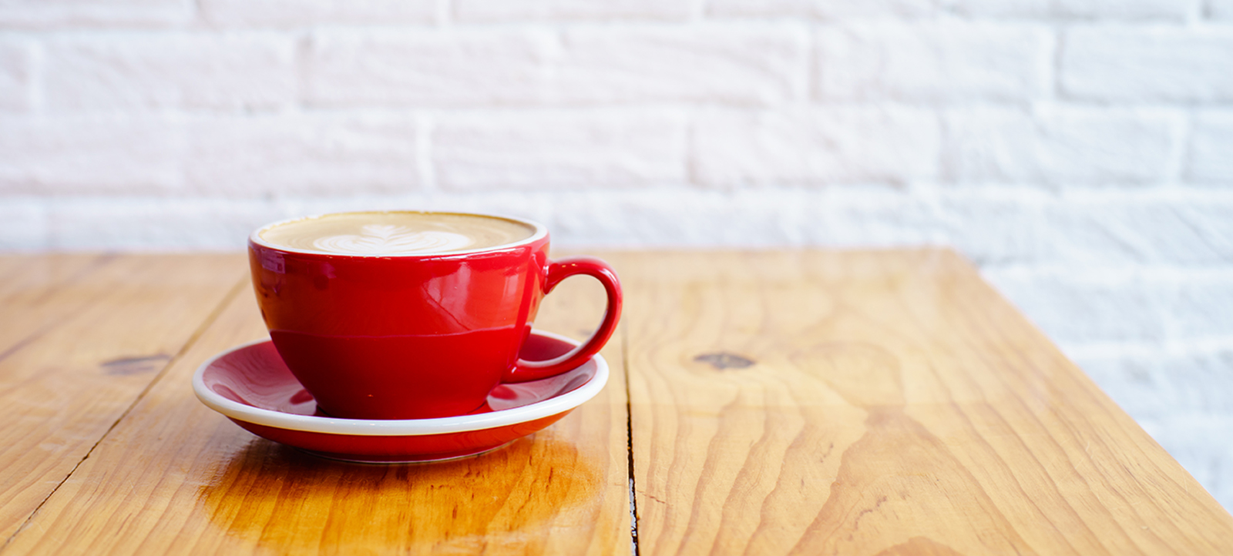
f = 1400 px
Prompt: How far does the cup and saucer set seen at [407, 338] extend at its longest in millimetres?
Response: 155 mm

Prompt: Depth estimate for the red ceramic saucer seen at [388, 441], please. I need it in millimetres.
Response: 490 mm

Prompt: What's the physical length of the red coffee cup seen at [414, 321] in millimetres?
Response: 129 mm

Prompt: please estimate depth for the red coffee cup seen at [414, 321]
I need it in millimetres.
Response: 503 mm

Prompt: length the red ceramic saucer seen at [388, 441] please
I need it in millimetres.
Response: 144 mm

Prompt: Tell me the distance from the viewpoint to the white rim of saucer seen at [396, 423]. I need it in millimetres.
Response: 485 mm

